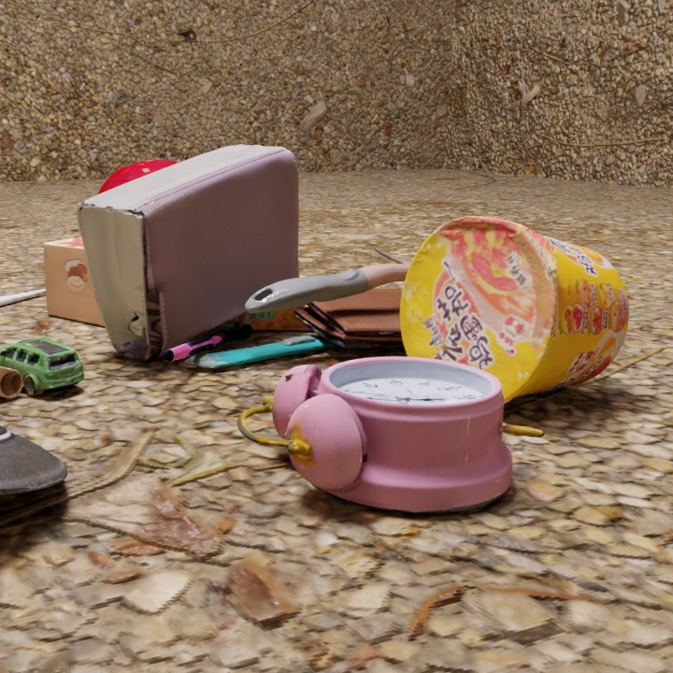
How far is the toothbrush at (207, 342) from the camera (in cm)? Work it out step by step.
Opposite edges: (161, 356), (250, 325)
Actual span across the line of sight ≈ 8.0 cm
Span in the image = √((250 - 161)² + (356 - 325)²) = 94 px
Focal length ≈ 860 px
Depth = focal length × actual span / span in the image = 860 × 8.0 / 94 = 73.2 cm
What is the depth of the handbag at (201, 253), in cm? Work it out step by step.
Opposite edges: (93, 288), (298, 211)
Actual span across the line of sight ≈ 19.4 cm
Span in the image = √((298 - 93)² + (288 - 211)²) = 219 px
Depth = focal length × actual span / span in the image = 860 × 19.4 / 219 = 76.2 cm
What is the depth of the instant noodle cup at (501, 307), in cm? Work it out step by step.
Opposite edges: (400, 307), (629, 309)
Actual span across the line of sight ≈ 16.8 cm
Span in the image = √((629 - 400)² + (309 - 307)²) = 229 px
Depth = focal length × actual span / span in the image = 860 × 16.8 / 229 = 63.1 cm
